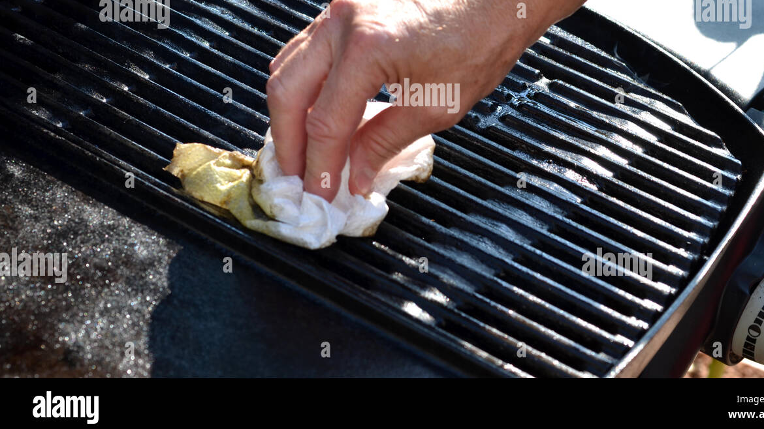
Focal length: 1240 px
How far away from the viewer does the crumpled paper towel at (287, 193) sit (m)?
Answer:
0.59
